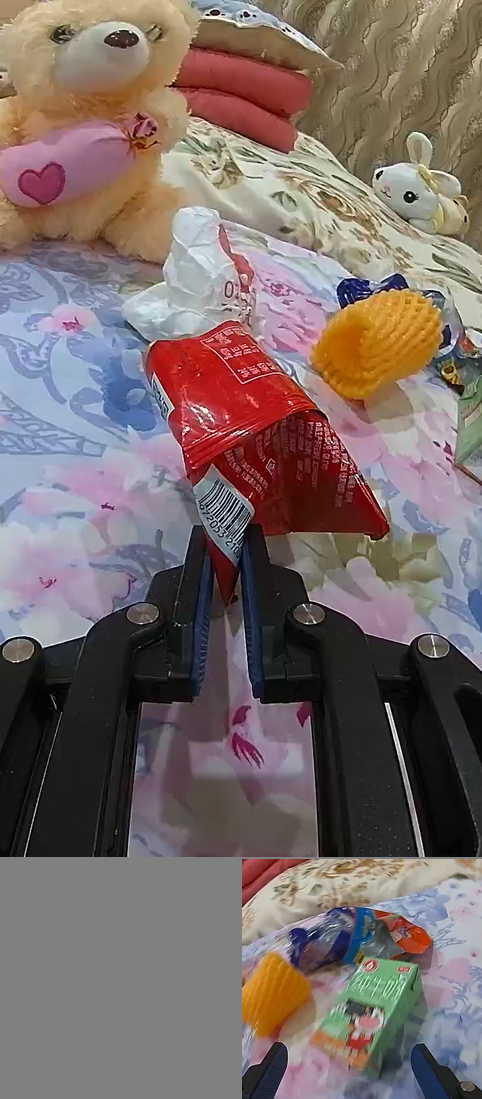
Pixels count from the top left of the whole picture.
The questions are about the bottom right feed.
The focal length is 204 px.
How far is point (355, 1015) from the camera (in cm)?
13.6
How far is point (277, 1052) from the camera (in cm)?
9.9
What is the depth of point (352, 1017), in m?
0.136
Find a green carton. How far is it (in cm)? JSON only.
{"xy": [371, 1009], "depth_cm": 13.3}
